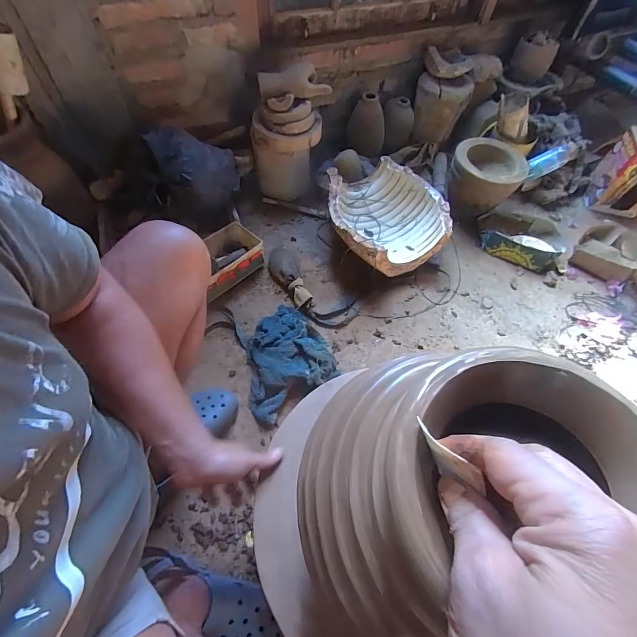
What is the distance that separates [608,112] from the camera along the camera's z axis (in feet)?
4.635

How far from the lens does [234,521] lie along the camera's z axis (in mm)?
680

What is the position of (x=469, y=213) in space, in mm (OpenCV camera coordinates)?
(482, -335, 1094)

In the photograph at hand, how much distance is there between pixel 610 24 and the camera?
1.175 m

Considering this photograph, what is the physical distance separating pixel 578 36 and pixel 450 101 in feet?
1.845

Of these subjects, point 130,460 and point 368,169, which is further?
point 368,169

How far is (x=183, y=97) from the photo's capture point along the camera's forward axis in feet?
3.188

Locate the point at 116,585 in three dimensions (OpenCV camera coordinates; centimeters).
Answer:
(-18.5, 24.5, 31.4)

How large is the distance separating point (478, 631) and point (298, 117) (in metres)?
1.076

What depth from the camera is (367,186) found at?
3.547ft

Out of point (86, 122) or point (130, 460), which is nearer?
point (130, 460)

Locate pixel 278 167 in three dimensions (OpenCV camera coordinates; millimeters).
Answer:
(-123, -465, 1052)

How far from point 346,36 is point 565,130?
0.768 meters

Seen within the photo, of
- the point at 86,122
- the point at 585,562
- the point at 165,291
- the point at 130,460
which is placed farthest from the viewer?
the point at 86,122

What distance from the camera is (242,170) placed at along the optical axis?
1.078 meters

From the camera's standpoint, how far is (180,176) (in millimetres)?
846

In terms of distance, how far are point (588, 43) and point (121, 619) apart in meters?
1.862

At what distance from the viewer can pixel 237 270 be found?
925 millimetres

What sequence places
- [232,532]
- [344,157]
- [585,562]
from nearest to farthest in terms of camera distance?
[585,562], [232,532], [344,157]

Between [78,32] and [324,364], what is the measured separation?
36.83 inches

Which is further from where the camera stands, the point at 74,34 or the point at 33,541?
the point at 74,34

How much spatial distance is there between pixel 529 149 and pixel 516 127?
9.6cm

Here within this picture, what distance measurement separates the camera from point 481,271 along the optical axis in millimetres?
1046
